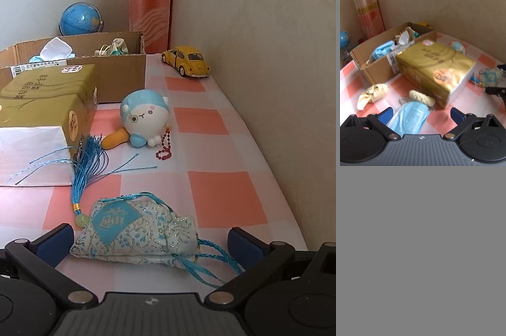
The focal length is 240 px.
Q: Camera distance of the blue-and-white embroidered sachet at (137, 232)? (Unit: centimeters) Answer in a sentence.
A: I'd say 12.8 cm.
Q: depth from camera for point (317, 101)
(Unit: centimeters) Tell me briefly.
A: Around 15.4 cm.
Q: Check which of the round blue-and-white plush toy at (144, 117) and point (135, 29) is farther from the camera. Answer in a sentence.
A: Point (135, 29) is the farther one.
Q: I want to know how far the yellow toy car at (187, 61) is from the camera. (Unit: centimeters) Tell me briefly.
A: About 36.0 cm.
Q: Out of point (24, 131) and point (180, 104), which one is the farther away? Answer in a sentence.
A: Point (180, 104) sits farther back.
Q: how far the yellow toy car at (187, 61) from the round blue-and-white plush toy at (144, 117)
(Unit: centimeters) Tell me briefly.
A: Around 21.0 cm.
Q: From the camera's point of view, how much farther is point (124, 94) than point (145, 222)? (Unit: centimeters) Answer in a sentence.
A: Depth difference is 15.0 cm.
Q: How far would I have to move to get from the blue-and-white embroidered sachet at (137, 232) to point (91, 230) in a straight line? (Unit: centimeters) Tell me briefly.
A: Somewhere around 2.9 cm.
